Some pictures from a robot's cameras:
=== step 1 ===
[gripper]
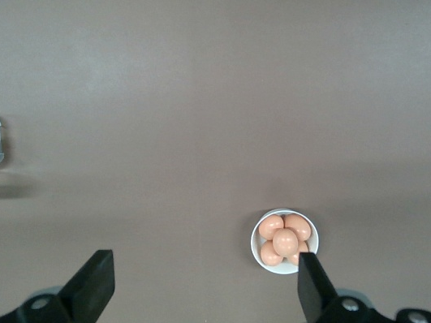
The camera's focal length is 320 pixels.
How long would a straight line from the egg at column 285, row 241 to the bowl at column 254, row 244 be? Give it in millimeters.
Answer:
68
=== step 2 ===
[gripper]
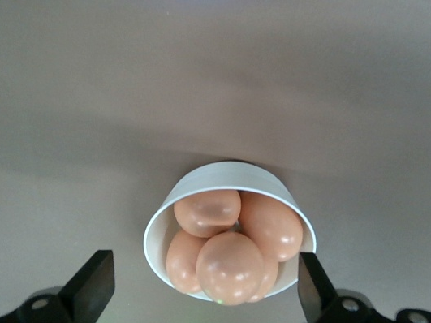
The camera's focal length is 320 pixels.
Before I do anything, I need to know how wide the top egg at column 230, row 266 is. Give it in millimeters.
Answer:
42
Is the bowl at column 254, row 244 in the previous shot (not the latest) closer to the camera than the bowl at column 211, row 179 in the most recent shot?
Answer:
Nope
